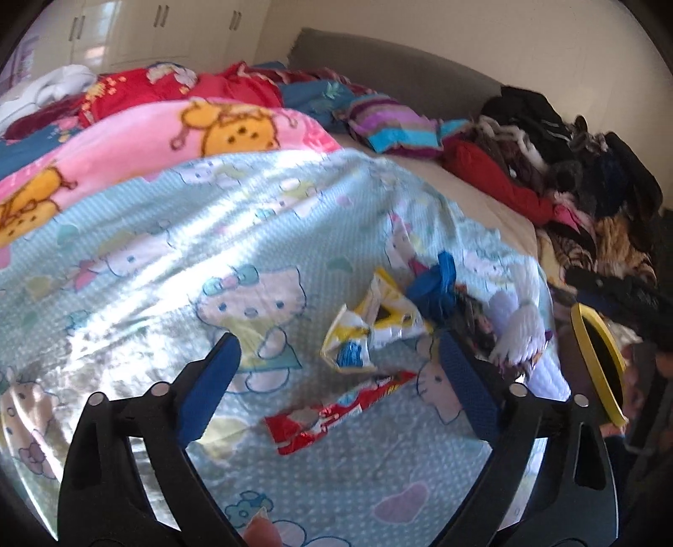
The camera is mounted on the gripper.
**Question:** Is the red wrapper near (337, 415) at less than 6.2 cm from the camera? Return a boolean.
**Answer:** False

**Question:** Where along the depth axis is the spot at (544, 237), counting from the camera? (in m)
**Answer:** ~0.830 m.

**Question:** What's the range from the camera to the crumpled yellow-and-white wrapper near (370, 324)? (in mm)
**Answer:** ~187 mm.

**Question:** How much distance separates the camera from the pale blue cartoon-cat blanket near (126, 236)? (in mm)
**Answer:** ~198 mm.

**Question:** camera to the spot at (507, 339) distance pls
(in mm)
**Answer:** ~185 mm.

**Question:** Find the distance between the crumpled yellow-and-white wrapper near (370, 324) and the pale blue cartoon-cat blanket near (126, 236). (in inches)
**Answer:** ~9.8 in.

